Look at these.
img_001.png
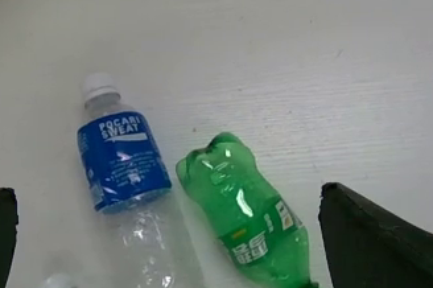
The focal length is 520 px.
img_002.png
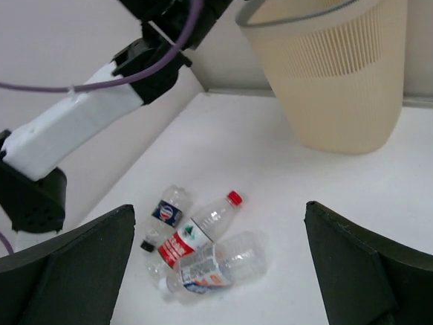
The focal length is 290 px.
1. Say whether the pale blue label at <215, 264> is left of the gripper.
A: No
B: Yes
B
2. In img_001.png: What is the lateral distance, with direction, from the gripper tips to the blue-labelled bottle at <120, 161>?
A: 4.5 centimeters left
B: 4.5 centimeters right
A
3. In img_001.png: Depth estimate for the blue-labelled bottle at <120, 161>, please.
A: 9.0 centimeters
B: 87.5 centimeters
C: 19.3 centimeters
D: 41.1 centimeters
D
